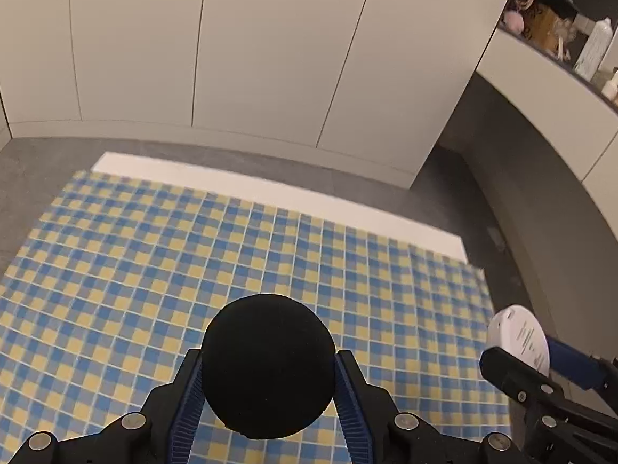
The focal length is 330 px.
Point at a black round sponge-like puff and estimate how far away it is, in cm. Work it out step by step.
Pixel: (267, 355)
Opposite edges: (201, 366), (333, 366)
Apparent span = 333 - 201 = 132 px
Physical span ≈ 4.4 cm
Depth = focal length × physical span / apparent span = 330 × 4.4 / 132 = 11.0 cm
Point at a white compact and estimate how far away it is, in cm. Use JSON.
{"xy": [516, 331], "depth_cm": 14.4}
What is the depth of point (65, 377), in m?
0.236
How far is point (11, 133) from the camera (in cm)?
104.9
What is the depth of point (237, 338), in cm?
10.7
